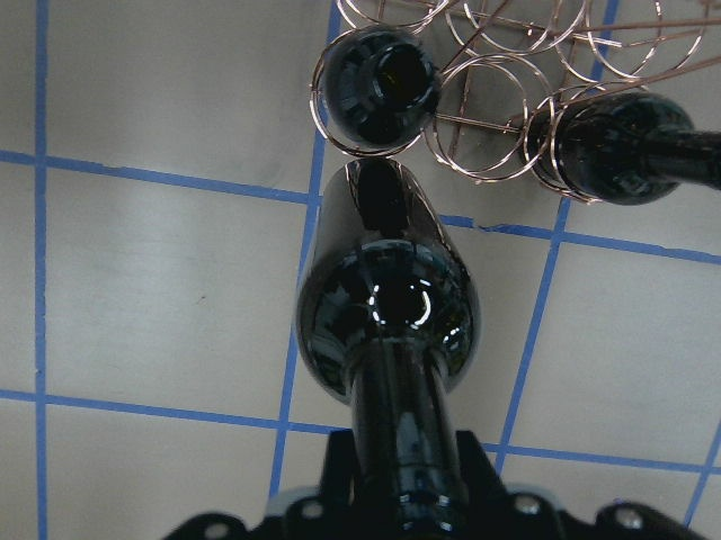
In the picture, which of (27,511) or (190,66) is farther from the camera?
(27,511)

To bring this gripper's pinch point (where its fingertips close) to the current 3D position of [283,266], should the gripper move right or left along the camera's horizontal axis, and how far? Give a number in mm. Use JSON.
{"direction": "left", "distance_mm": 91}

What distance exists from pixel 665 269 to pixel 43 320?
24.16 inches

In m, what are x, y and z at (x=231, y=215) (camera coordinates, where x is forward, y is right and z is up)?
(0.485, -0.126, 0.048)

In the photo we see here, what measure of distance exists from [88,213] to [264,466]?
1.020 feet

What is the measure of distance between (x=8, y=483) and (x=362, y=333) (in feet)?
1.886

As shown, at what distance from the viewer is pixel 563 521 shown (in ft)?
0.360

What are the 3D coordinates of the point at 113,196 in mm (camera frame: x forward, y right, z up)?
(476, -232, 65)

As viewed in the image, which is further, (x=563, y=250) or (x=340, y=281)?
(x=563, y=250)

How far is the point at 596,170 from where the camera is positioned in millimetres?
332

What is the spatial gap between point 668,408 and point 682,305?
119 mm

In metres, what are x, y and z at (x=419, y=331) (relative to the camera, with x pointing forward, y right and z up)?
(0.169, 0.017, -0.021)

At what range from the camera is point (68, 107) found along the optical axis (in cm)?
45.4

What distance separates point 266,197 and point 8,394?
0.333m

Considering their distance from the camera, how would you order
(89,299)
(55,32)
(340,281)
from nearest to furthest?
(340,281) → (55,32) → (89,299)

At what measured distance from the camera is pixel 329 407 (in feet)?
1.777

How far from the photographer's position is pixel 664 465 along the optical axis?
57.9cm

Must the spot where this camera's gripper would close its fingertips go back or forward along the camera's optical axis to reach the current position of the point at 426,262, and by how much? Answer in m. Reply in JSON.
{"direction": "forward", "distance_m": 0.019}

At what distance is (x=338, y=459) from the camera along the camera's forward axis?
138 millimetres

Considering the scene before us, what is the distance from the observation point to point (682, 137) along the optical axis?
27.4 centimetres

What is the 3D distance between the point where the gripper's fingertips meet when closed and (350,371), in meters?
0.032

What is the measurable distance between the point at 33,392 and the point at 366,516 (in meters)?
0.536

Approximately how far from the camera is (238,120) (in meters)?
0.464

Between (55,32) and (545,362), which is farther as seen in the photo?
(545,362)

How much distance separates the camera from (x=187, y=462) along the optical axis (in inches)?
21.71

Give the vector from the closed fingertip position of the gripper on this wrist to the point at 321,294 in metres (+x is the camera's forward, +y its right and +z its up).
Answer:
(0.025, -0.027, 0.050)

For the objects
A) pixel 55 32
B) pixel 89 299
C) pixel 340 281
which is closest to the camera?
pixel 340 281
